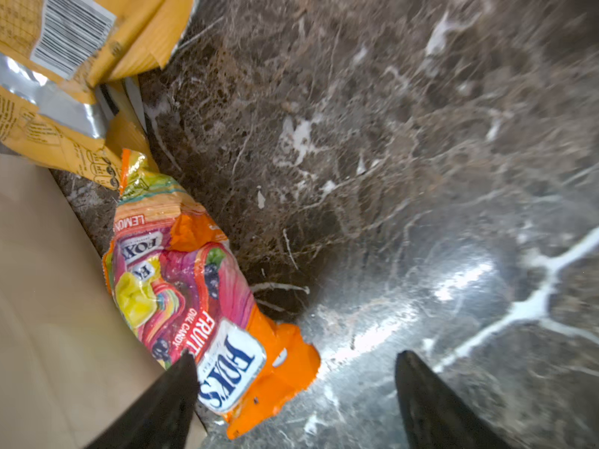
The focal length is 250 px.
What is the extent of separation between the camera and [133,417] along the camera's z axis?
0.064 meters

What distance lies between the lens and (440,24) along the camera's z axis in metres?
0.134

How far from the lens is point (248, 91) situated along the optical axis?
6.53 inches

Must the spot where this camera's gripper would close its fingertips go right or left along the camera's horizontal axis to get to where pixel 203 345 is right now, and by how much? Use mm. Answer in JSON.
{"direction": "left", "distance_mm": 50}

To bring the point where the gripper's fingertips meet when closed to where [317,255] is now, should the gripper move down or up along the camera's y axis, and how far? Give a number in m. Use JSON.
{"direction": "up", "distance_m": 0.030}

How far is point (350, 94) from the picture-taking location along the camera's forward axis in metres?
0.150

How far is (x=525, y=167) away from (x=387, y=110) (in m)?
0.077

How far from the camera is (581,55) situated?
0.396 ft

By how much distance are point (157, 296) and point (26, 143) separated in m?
0.125

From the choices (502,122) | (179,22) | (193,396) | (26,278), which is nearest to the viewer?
(193,396)

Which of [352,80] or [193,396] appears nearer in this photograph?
[193,396]

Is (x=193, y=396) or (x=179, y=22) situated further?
(x=179, y=22)

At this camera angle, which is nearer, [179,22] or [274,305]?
[179,22]

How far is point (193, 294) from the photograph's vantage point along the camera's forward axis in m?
0.134

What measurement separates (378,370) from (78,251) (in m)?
0.245

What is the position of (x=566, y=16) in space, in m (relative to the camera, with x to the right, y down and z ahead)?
(0.128, -0.094, 0.120)

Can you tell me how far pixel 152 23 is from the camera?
0.115 meters

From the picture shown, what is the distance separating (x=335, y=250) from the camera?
16.6cm

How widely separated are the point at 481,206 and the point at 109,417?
0.265 m

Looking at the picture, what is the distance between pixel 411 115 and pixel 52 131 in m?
0.210

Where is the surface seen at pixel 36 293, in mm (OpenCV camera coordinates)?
(-172, 43, 165)

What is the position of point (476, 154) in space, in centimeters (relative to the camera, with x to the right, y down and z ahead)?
(9.7, -3.6, 13.8)

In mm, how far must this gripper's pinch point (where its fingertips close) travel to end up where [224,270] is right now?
60

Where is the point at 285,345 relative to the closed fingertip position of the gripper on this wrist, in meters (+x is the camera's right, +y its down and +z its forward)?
(-0.006, 0.010, 0.037)

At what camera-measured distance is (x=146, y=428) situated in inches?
2.49

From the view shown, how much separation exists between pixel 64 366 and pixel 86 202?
0.125 metres

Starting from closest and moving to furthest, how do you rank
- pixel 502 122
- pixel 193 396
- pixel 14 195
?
pixel 193 396 < pixel 502 122 < pixel 14 195
